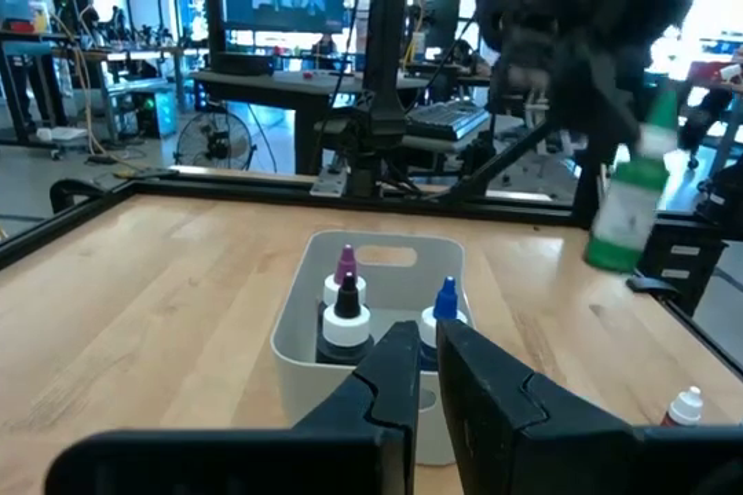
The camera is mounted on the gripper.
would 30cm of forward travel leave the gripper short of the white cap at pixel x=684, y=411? No.
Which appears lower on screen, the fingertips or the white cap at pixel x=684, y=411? The white cap at pixel x=684, y=411.
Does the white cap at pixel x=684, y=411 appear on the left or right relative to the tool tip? right
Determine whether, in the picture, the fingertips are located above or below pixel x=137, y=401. Above.
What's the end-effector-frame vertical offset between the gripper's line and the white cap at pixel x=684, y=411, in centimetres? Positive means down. +14.6
